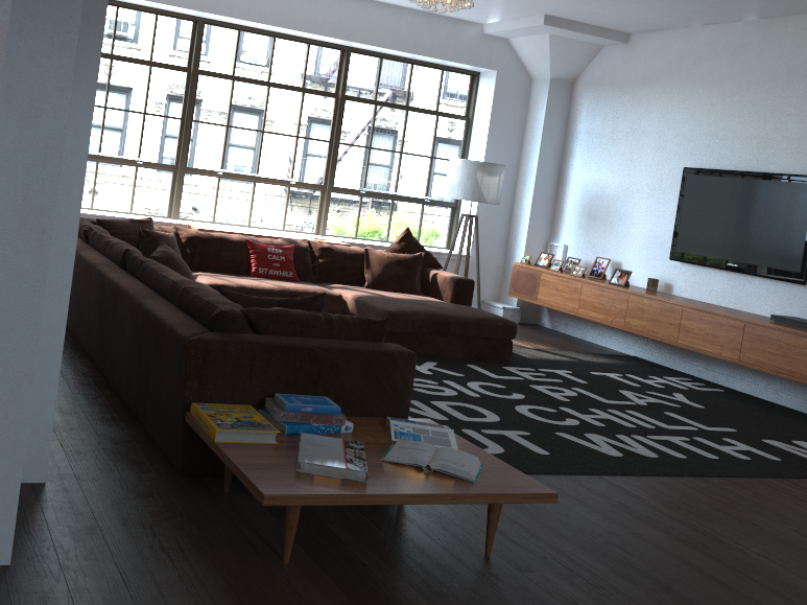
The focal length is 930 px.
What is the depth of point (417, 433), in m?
3.704
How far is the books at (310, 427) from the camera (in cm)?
360.4
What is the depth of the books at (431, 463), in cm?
334.6
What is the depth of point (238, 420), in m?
3.408
